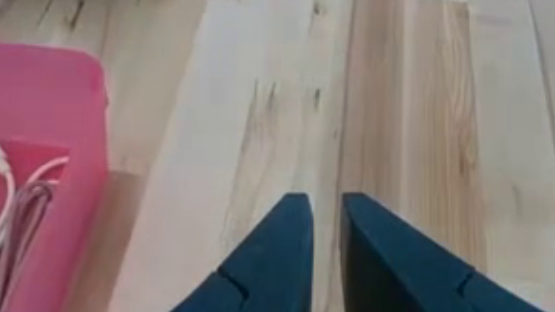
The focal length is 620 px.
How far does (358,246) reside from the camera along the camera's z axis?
0.09 m

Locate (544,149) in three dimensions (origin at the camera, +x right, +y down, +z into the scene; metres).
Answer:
(0.150, -0.004, 0.347)

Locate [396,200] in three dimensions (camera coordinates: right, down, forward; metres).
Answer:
(0.062, 0.023, 0.323)

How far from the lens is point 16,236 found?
0.29 m

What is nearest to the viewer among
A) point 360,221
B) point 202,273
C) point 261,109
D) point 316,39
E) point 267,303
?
point 267,303

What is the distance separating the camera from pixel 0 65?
0.29 m

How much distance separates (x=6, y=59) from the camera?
0.29 metres

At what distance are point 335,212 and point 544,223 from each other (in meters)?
0.11

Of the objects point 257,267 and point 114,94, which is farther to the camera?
point 114,94

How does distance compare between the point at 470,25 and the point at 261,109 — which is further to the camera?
the point at 470,25

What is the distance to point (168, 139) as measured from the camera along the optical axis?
33.8cm

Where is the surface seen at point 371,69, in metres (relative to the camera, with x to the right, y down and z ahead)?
(0.058, -0.053, 0.377)

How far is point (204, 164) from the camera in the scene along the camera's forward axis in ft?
1.08

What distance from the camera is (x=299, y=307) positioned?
7.0 centimetres

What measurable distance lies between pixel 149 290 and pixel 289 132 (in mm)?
115

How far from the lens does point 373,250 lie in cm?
8.4

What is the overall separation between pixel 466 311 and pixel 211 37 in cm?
33.8

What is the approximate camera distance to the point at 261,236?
8.7 cm

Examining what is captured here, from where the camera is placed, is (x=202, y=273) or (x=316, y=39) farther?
(x=316, y=39)

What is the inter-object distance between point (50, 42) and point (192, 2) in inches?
3.72

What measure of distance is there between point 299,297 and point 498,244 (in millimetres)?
265

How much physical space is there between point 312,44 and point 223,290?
1.077 ft

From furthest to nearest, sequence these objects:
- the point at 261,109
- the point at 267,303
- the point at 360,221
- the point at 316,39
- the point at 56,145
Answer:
the point at 316,39, the point at 261,109, the point at 56,145, the point at 360,221, the point at 267,303
